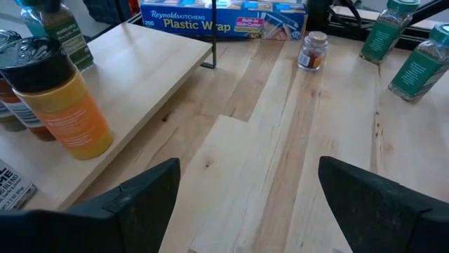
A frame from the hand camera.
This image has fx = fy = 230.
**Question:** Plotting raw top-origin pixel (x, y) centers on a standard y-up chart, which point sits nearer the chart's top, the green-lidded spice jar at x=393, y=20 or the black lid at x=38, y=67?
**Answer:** The black lid.

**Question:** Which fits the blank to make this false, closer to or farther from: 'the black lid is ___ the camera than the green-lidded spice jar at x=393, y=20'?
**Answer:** Farther from.

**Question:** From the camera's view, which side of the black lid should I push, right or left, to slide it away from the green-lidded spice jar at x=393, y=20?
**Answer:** Right.

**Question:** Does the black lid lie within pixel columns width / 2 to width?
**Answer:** No.

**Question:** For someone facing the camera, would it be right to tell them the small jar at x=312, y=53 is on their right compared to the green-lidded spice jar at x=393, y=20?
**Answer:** Yes.

